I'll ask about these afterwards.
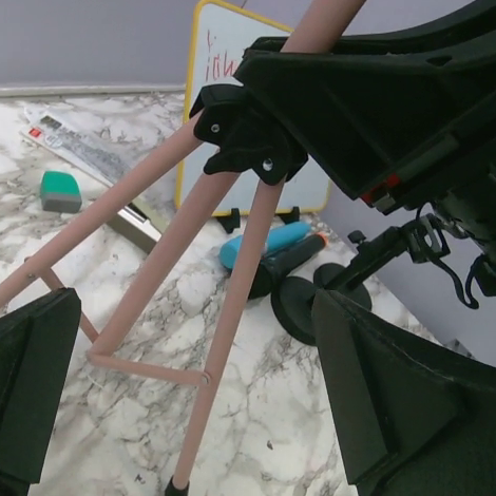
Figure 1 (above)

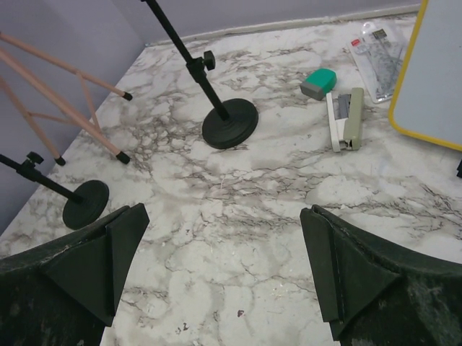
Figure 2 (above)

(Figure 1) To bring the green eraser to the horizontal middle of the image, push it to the right.
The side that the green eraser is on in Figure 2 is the right.
